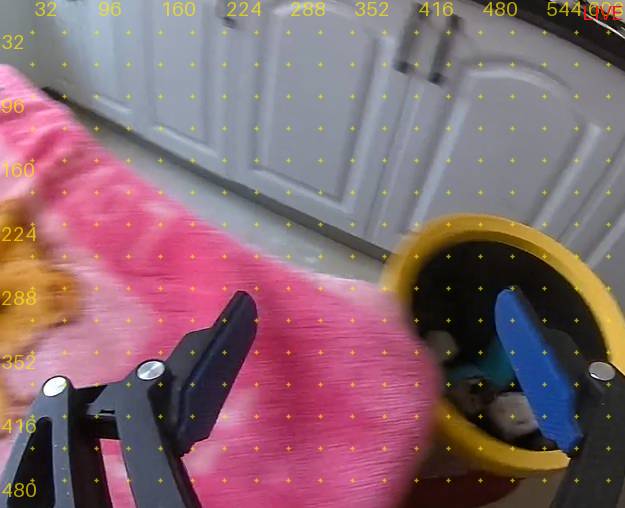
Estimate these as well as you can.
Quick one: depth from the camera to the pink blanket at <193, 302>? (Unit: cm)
20.8
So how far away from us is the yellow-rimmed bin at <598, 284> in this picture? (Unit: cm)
31.6
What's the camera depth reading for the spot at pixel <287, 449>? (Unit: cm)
16.2
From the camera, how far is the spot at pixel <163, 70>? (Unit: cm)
84.5
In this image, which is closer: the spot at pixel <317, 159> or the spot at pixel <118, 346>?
spot at pixel <118, 346>
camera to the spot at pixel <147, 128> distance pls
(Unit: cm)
103.9
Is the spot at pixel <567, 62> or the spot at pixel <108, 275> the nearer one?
spot at pixel <108, 275>
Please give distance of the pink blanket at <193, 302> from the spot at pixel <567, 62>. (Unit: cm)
59.9
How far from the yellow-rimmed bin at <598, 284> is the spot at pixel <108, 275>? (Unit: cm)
46.0
